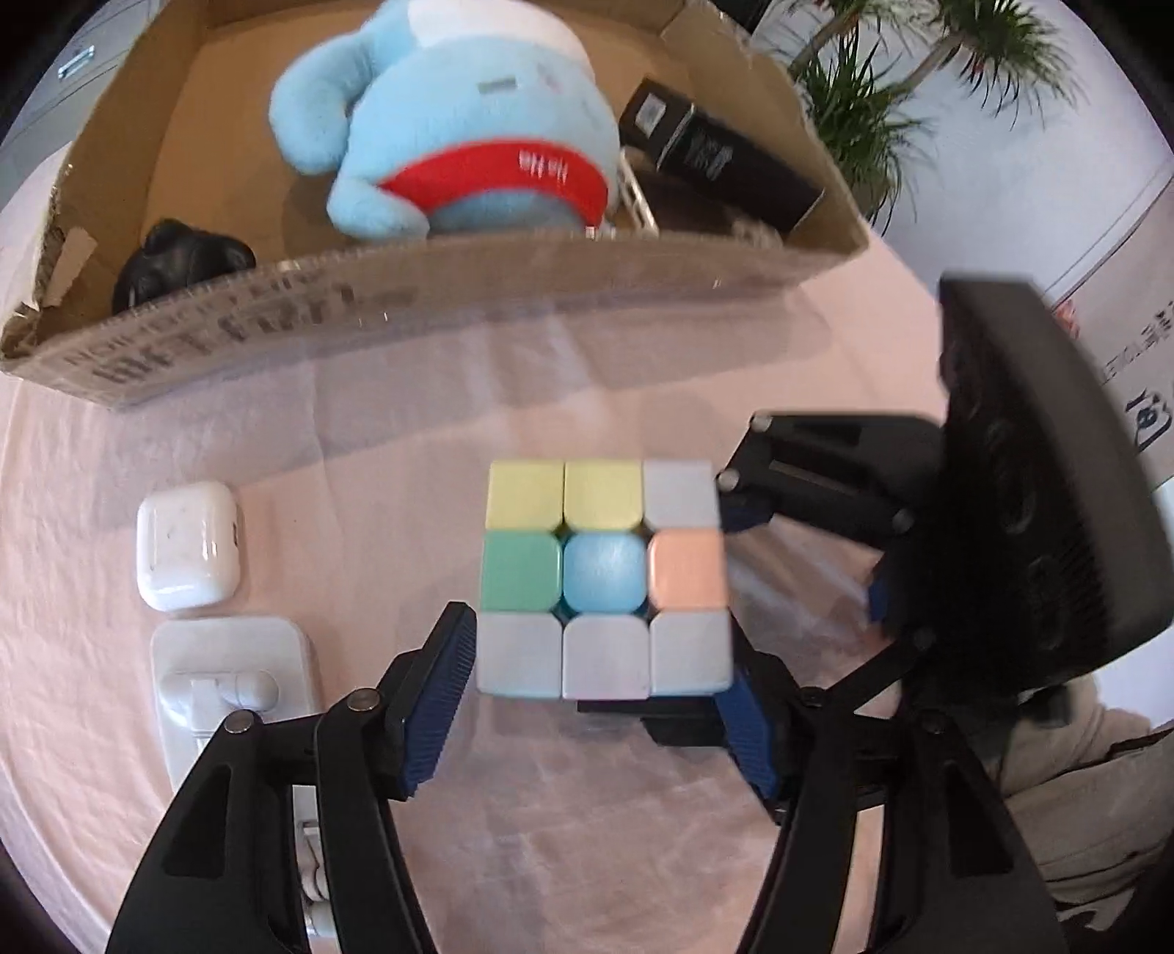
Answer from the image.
From this photo, how wide is the pastel puzzle cube at x=605, y=594?
a: 2.7 cm b: 5.3 cm c: 1.4 cm
Answer: b
camera to the pink cloth distance pls
a: 19.1 cm b: 11.8 cm
Answer: b
